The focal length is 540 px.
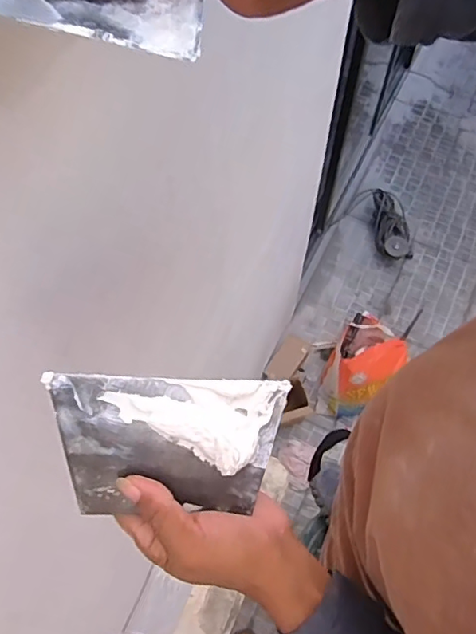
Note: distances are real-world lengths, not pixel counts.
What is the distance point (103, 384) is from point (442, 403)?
8.60 inches

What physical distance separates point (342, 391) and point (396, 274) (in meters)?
0.737

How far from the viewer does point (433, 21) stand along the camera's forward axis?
355 millimetres

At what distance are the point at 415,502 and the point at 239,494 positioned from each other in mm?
119

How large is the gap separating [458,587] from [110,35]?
0.290m

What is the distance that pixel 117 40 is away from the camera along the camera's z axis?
24.5cm

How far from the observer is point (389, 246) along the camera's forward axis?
2.436 m

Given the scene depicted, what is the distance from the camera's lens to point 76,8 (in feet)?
0.817

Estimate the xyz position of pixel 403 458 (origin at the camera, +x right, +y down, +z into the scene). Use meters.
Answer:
(0.105, 0.091, 0.334)

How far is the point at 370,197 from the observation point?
2.717 meters

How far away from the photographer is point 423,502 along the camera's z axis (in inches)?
11.40

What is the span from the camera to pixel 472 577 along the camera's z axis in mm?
230

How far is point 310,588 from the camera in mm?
348

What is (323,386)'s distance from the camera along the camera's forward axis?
2.082m

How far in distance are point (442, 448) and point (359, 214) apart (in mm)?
2472

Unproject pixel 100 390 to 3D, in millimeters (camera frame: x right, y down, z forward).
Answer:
(-85, 47, 340)

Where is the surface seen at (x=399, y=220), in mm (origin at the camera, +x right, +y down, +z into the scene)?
(744, -432, 2490)
